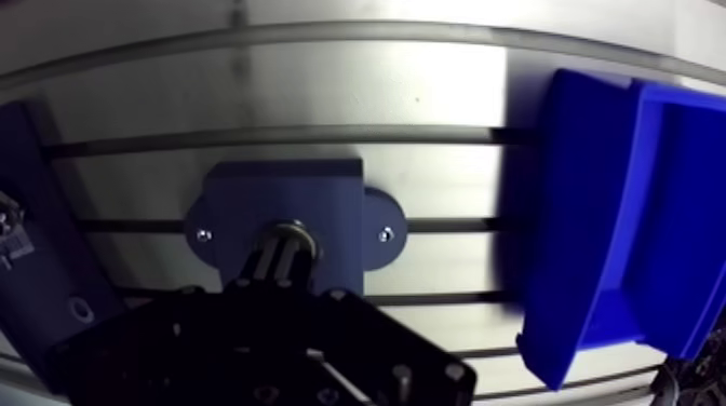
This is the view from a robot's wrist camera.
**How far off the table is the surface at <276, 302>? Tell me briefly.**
It's 9.6 centimetres up.

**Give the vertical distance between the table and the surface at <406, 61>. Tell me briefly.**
Its height is 0.0 centimetres.

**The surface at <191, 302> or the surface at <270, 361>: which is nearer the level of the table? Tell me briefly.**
The surface at <191, 302> is lower.

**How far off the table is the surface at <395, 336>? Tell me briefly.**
Its height is 11.0 centimetres.

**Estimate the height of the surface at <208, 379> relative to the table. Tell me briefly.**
Its height is 13.1 centimetres.

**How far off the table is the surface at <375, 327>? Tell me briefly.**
Its height is 10.6 centimetres.

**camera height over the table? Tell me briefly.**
The camera is at 19.3 centimetres.

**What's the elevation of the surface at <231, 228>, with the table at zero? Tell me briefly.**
Its height is 2.5 centimetres.

